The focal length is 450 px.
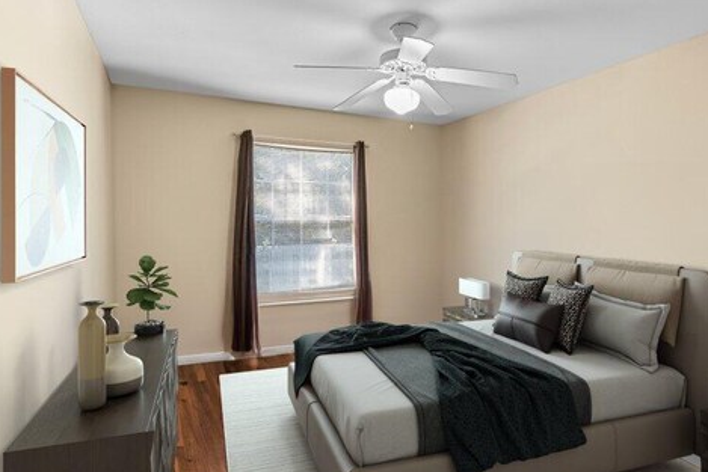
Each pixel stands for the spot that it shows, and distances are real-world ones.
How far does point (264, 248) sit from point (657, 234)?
3693 mm

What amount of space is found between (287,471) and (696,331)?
2.67 meters

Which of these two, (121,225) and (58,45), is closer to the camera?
(58,45)

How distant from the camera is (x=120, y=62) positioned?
144 inches

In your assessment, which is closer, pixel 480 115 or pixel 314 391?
pixel 314 391

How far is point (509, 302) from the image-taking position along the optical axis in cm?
338

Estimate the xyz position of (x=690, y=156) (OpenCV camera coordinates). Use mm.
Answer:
(2219, -527, 2809)

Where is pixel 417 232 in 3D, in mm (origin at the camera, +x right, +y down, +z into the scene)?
(822, -41, 5667)

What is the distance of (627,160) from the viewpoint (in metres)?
3.26

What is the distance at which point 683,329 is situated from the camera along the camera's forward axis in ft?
9.01

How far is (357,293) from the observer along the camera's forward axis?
531cm

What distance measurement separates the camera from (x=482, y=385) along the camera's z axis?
231cm

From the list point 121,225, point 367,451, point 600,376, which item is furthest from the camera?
point 121,225

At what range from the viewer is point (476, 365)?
2542mm

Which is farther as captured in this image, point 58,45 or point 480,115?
point 480,115

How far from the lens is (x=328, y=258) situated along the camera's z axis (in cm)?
529

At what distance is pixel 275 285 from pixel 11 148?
3.63m

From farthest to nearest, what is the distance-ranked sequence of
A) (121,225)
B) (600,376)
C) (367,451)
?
(121,225) → (600,376) → (367,451)

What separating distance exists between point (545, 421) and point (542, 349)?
0.76m

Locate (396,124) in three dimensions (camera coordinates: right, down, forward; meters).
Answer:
(0.53, -1.39, 5.49)

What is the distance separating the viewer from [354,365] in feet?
9.04

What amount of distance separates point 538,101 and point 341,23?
7.49ft

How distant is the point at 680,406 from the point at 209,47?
395 cm
